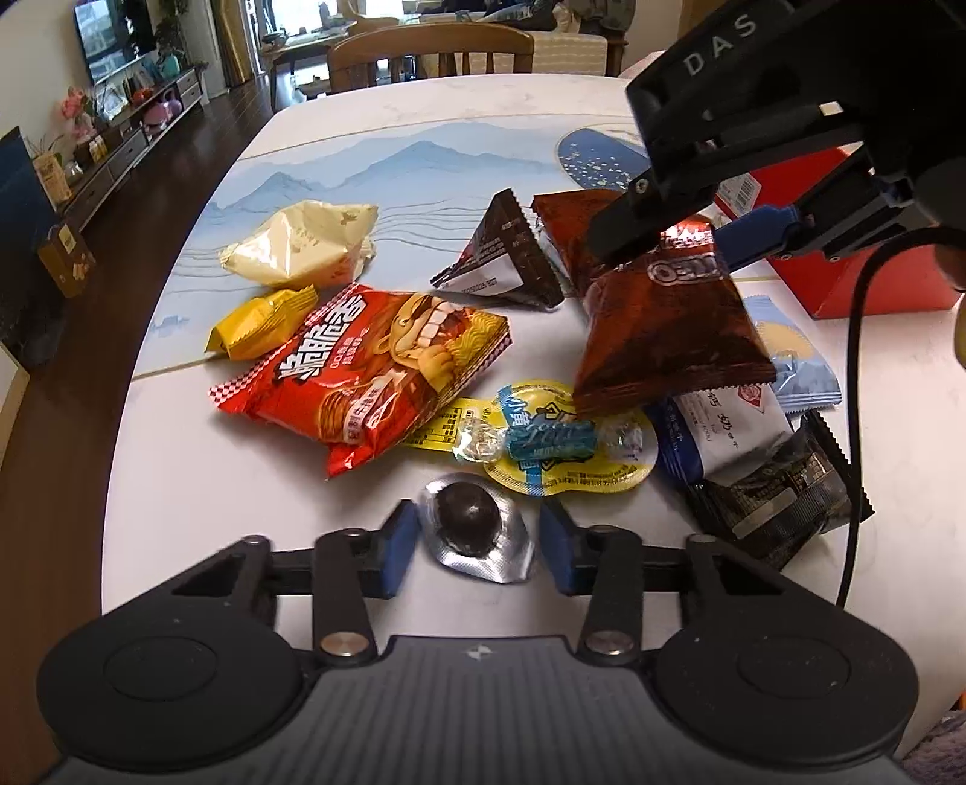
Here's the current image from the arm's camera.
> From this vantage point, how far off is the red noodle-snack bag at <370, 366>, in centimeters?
It's roughly 16.6 cm from the lens.
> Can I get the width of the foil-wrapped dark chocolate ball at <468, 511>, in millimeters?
I'd put it at 22 mm.
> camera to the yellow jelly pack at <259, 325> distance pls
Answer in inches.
Looks like 7.5 in.
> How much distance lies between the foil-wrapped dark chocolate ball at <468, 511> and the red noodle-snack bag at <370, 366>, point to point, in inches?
It's about 2.5 in.
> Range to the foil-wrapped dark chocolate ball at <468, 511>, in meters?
0.158 m, roughly.
